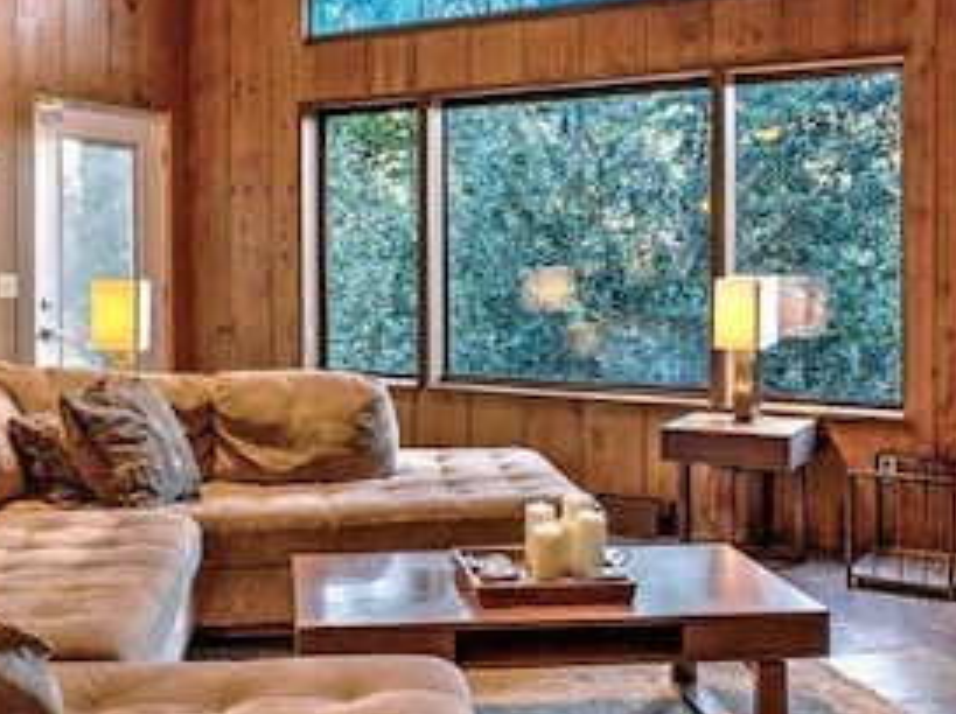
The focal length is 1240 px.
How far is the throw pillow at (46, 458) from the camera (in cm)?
376.4
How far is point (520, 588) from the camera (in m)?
2.703
